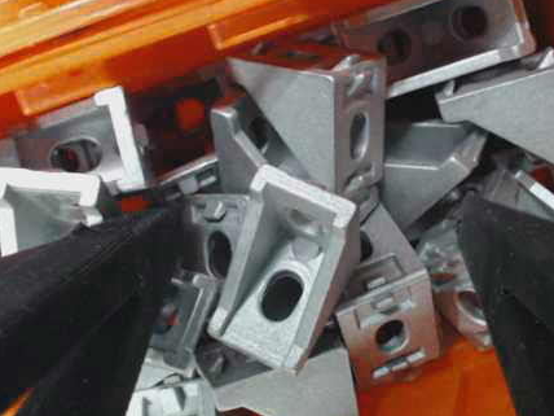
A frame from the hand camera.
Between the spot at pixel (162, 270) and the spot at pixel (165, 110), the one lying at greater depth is the spot at pixel (165, 110).
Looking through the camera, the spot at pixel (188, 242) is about 17.6 centimetres away.
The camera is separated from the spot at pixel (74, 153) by 18.0 centimetres.
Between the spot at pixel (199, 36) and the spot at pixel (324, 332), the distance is 6.4 centimetres.
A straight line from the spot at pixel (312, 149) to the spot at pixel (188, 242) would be 3.4 centimetres long.
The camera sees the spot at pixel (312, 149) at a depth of 16.1 centimetres.
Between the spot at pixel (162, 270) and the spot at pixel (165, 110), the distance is 5.4 centimetres.
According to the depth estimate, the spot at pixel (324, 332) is 17.2 centimetres from the camera.
